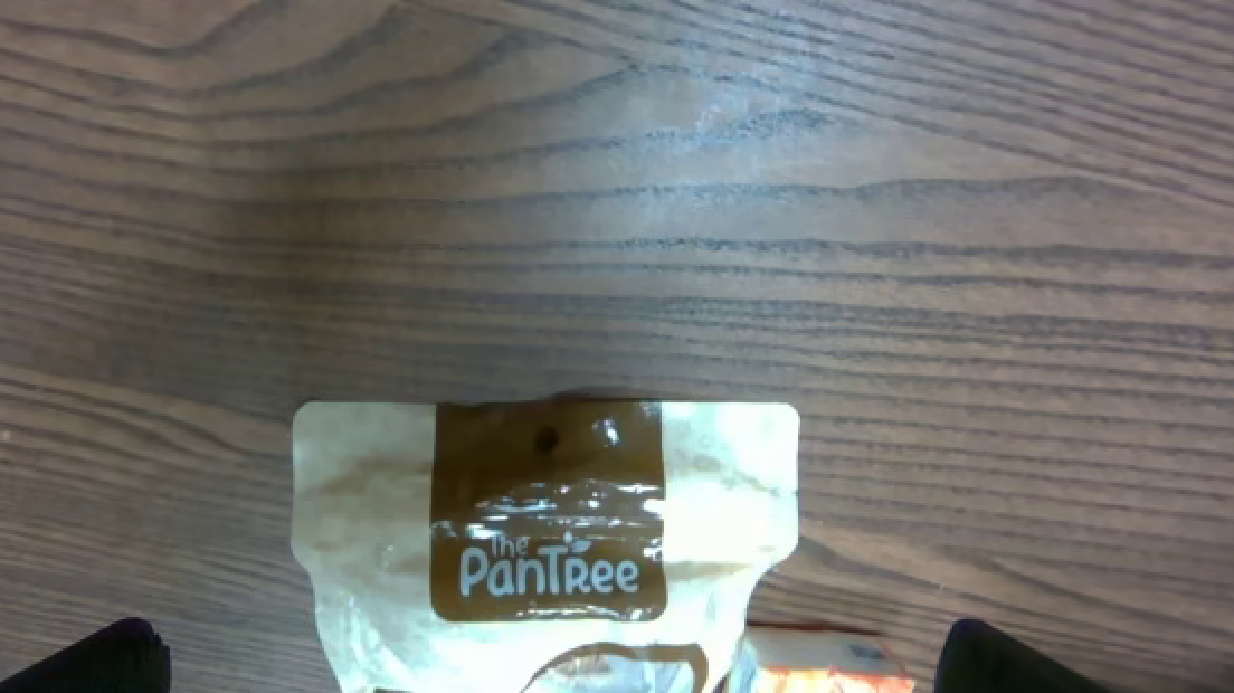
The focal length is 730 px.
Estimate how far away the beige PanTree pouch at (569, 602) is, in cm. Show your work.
Real size ≈ 13.4 cm
Endpoints: (316, 602), (747, 602)
Size in pixels = 747 − 316 = 431 px
Depth = focal length × real size / size in pixels = 730 × 13.4 / 431 = 22.7 cm
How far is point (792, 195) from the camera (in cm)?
20.5
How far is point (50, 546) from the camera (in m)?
0.237
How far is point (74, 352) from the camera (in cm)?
21.7
